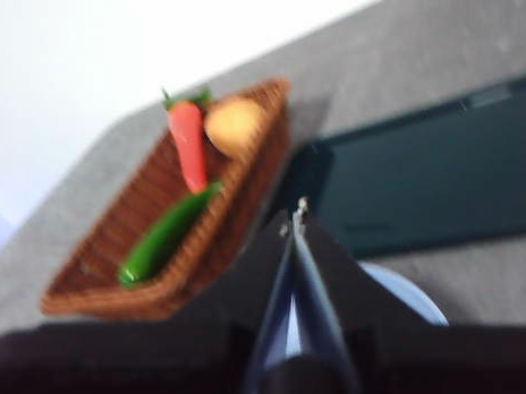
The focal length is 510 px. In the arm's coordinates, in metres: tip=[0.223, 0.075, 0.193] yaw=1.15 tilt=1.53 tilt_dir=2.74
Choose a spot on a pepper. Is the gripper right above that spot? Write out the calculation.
Pepper: pixel (168, 233)
Going straight down, the gripper lands: below the picture
Offset right in the picture: about -0.214 m
Offset up in the picture: about 0.315 m
Picture right, in the arm's axes = (cos(yaw), sin(yaw)) = (cos(1.15), sin(1.15)) = (0.408, 0.913)
Picture up, in the arm's axes = (-sin(yaw), cos(yaw)) = (-0.913, 0.408)
Move = offset right * picture right + offset up * picture up = -0.214 * (0.408, 0.913) + 0.315 * (-0.913, 0.408) = (-0.375, -0.067) m
New position = tip + move = (0.223, 0.075) + (-0.375, -0.067) = (-0.152, 0.008) m
Length of the move = sqrt((-0.375)^2 + (-0.067)^2) = 0.381 m
Lined up (within 0.02 m)? 0.381 >= 0.02, so no
